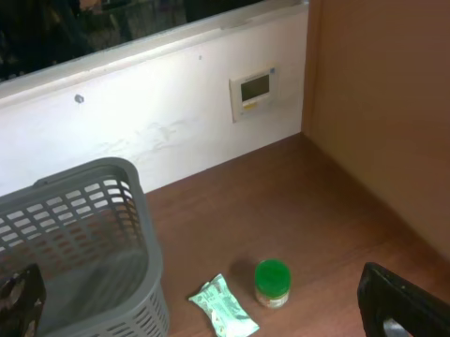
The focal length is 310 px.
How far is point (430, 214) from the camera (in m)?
0.62
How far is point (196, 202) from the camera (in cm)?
81.2
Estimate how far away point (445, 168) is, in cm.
55.1
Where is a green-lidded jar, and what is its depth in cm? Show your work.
Pixel: (272, 275)
Edge pixels: (272, 259), (272, 307)
Size in pixels = 307 − 259 = 48 px
Actual size ≈ 9.0 cm
Depth = focal length × actual size / size in pixels = 310 × 9.0 / 48 = 58.1 cm
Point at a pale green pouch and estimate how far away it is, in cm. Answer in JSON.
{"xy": [211, 294], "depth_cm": 60.2}
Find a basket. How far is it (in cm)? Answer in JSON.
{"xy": [69, 225], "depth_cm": 61.6}
